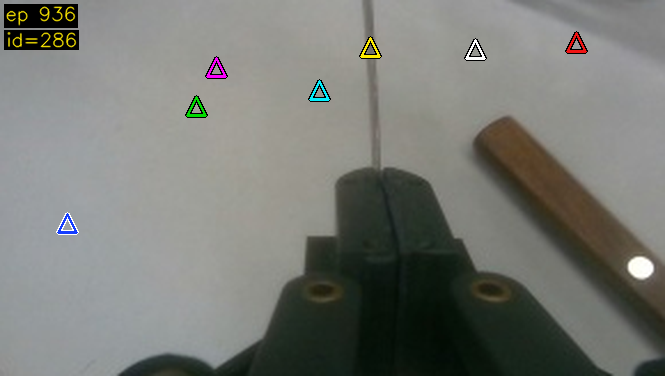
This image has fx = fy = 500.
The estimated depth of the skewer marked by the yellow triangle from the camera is 0.196 m.
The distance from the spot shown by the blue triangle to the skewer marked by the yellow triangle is 0.132 m.
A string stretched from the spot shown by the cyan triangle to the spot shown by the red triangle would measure 0.097 m.
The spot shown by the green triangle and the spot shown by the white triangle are 0.110 m apart.
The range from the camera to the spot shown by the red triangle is 0.183 m.
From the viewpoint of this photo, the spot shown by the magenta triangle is 0.203 m away.
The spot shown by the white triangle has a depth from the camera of 0.188 m.
